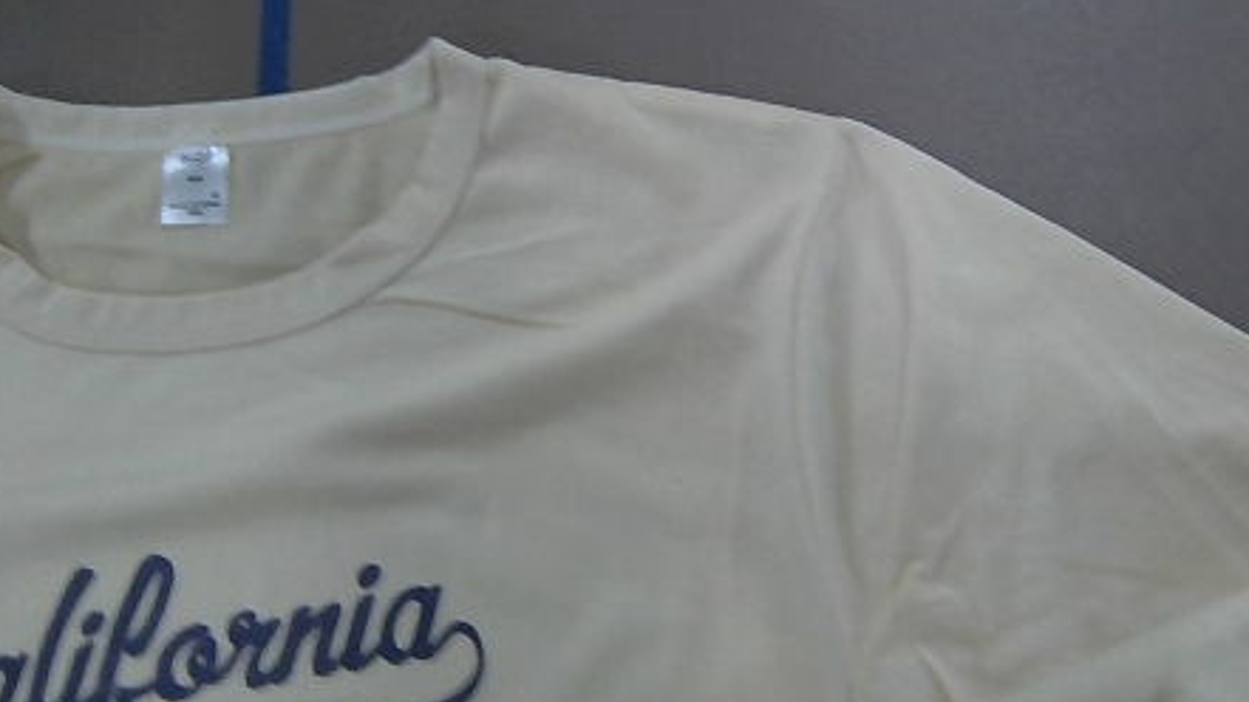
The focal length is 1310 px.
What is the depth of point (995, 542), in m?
0.368
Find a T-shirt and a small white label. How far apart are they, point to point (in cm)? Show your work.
T-shirt: pixel (451, 496), depth ≈ 38.3 cm
Small white label: pixel (194, 199), depth ≈ 41.8 cm
Difference across the image ≈ 12.7 cm
Depth difference = 41.8 - 38.3 = 3.5 cm
Total distance = √(difference across the image² + depth difference²) = √(12.7² + 3.5²) = 13.2 cm
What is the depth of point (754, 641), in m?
0.364
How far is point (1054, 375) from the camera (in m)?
0.382
